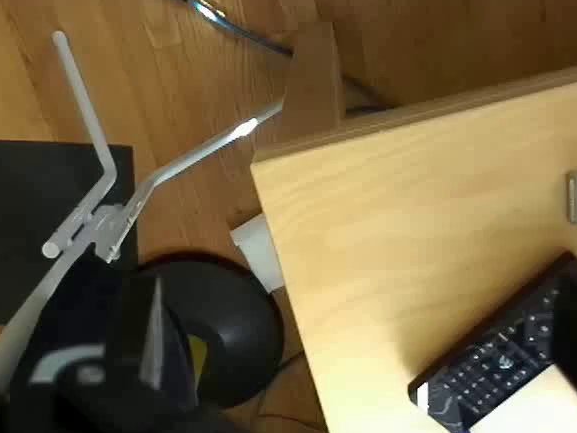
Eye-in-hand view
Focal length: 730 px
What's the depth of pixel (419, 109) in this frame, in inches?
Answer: 21 in, roughly.
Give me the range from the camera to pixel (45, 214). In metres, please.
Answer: Looks like 1.42 m.
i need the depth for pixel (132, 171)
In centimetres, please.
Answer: Close to 137 cm.
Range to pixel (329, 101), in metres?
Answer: Somewhere near 0.71 m.
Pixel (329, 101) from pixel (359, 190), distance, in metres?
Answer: It comes to 0.19 m.
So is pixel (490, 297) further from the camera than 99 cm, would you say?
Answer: nope
